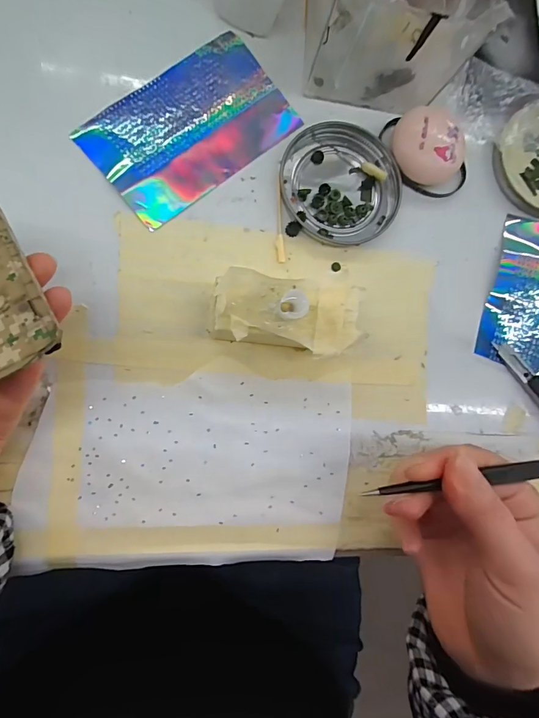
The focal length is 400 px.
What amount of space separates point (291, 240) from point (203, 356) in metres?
0.092

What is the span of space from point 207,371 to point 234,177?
124 mm

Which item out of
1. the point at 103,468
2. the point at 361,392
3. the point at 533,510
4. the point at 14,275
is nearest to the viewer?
the point at 14,275

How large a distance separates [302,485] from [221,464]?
0.050m

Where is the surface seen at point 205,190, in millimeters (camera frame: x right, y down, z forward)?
(-40, -105, 251)

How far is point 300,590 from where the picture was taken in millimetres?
412

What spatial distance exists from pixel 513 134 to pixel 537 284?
0.351ft

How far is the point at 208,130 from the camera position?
25.1cm

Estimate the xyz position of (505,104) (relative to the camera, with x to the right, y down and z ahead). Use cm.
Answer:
(16.6, -17.9, 28.4)

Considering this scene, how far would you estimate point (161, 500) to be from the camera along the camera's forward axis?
229 mm

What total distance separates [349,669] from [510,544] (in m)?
0.338

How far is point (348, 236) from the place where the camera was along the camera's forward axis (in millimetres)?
264

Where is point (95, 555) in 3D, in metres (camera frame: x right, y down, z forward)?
(-0.096, 0.108, 0.222)

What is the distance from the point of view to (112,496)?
0.225 m

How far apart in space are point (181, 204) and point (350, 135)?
12.1cm

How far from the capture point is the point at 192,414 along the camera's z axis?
238mm

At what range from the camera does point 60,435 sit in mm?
224

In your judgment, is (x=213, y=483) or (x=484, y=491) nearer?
(x=484, y=491)

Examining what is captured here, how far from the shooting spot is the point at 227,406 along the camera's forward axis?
9.50 inches

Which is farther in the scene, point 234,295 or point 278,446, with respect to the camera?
point 278,446

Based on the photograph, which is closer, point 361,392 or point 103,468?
point 103,468

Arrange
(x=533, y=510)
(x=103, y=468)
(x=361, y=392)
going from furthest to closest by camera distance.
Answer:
(x=361, y=392) > (x=103, y=468) > (x=533, y=510)

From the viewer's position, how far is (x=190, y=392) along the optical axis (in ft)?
0.780
